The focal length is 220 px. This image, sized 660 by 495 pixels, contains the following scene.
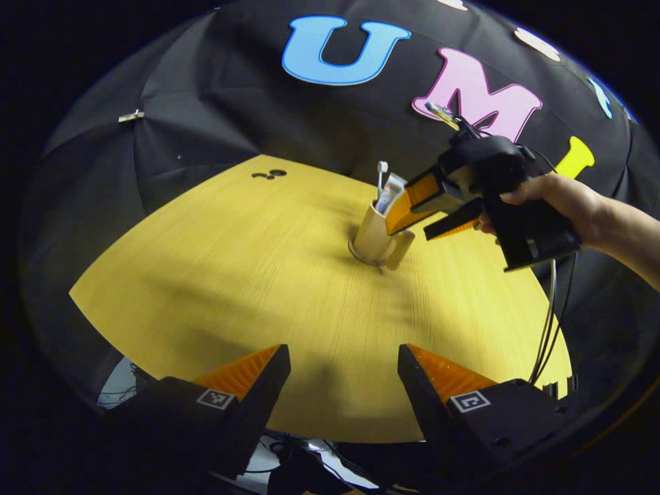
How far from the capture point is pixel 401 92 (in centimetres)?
42.2

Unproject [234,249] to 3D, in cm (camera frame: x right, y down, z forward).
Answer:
(-15.3, 0.2, 32.9)

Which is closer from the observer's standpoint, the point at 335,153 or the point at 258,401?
the point at 258,401

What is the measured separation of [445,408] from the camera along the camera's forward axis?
61 millimetres

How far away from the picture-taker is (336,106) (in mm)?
499

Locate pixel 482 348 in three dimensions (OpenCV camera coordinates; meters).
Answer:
(0.262, 0.201, 0.275)

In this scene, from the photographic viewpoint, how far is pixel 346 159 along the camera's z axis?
64.0cm

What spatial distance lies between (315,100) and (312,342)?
0.652 m

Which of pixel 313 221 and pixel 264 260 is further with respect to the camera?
pixel 313 221

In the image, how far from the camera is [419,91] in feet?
1.331

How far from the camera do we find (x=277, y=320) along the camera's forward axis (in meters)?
0.254

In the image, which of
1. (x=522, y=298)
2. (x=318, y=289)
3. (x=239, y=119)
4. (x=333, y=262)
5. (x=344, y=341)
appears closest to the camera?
(x=344, y=341)

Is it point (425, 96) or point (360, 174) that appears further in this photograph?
point (360, 174)

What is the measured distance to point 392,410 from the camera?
181 mm

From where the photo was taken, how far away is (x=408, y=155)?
576 millimetres

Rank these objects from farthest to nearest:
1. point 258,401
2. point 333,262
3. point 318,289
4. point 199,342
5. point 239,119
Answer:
point 239,119 > point 333,262 > point 318,289 > point 199,342 > point 258,401

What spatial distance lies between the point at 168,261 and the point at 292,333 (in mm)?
222

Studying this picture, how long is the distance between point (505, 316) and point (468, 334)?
158 mm

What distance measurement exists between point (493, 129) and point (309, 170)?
594 mm

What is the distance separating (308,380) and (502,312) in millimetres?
440

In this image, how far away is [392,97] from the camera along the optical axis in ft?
1.445

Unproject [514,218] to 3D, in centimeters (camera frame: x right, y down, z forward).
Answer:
(17.0, -3.2, 14.9)

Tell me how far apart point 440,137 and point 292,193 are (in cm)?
45.2
